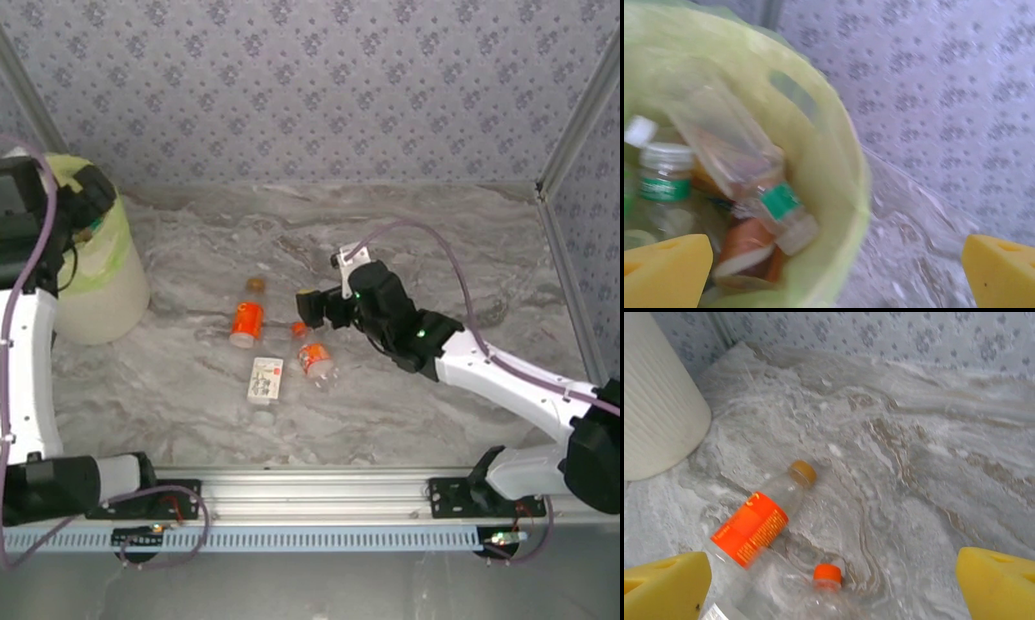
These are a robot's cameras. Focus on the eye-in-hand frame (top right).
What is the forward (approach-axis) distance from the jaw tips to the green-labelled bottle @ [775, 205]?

Still 4.4 inches.

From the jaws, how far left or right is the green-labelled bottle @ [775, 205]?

2.1 inches to the left, roughly.

